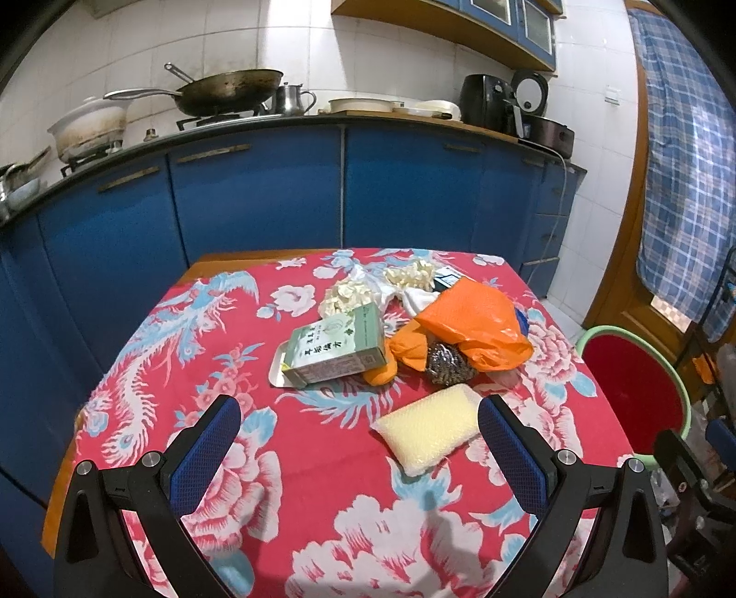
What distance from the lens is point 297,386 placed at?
24.2 centimetres

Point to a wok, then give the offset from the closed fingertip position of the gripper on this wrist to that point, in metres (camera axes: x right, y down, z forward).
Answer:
(226,89), offset (-0.330, -0.582, 0.338)

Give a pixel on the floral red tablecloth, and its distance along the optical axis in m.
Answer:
(221, 382), 0.246 m

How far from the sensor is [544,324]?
1.058 ft

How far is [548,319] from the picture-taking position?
334 mm

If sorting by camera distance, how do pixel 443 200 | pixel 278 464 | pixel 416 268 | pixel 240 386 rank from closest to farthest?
pixel 278 464
pixel 240 386
pixel 416 268
pixel 443 200

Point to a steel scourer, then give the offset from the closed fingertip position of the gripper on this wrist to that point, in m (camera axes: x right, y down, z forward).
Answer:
(449, 363), offset (0.072, 0.005, 0.095)

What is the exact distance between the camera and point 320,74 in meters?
0.794

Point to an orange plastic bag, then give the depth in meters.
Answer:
(469, 322), 0.232 meters

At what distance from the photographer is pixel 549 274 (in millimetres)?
1286

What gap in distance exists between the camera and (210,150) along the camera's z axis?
1.452 ft

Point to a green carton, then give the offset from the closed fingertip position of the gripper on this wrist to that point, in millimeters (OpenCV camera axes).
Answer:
(336, 352), offset (-20, -6, 91)

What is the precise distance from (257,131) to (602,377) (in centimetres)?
82.9

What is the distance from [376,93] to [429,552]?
1332 mm

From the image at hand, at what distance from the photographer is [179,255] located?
1.726ft

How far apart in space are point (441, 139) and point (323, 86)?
58.1 cm

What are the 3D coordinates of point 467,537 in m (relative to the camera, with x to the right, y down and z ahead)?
(0.070, 0.148, 0.137)

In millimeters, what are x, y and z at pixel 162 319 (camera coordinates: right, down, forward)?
(-271, 6, 318)

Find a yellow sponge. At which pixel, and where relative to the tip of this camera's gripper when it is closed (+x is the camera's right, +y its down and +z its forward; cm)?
(430, 428), offset (5.0, 4.7, 6.1)

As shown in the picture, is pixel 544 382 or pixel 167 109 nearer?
pixel 544 382

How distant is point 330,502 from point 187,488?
0.431 ft

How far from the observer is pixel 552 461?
0.209ft

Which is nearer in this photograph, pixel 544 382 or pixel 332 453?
pixel 332 453
